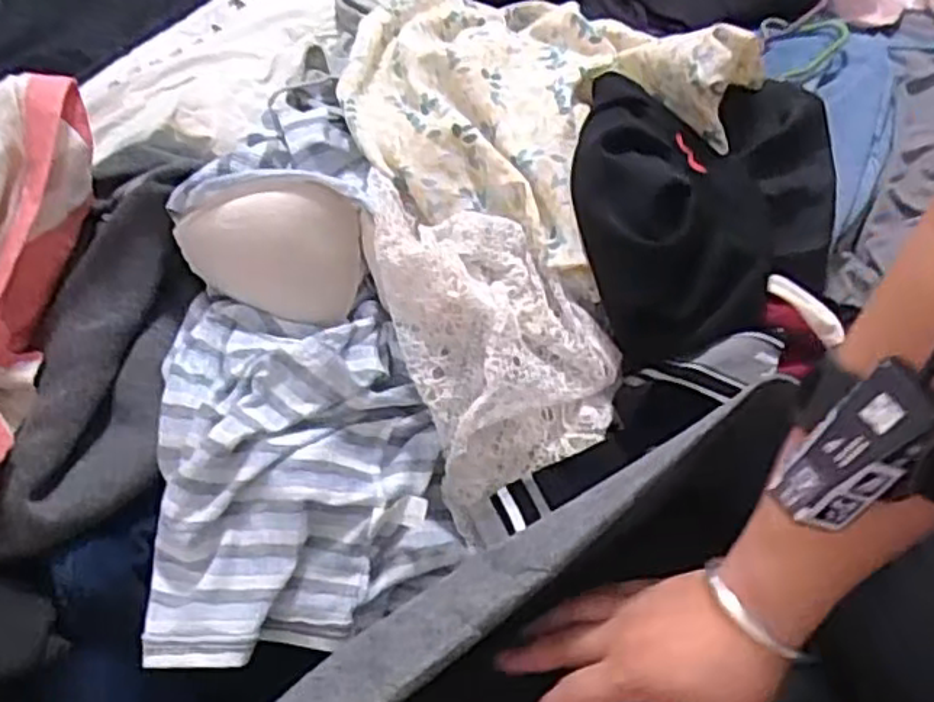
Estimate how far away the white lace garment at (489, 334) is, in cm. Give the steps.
Opposite edges: (371, 169), (487, 541)
Real size: about 26.8 cm
Size in the image = sqrt((487 - 371)^2 + (541 - 169)^2) = 390 px
Focal length: about 840 px
Depth = focal length * real size / size in the image = 840 * 26.8 / 390 = 57.7 cm
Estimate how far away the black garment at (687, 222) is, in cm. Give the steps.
Opposite edges: (627, 79), (627, 370)
Real size: about 21.9 cm
Size in the image = 370 - 79 = 291 px
Depth = focal length * real size / size in the image = 840 * 21.9 / 291 = 63.2 cm
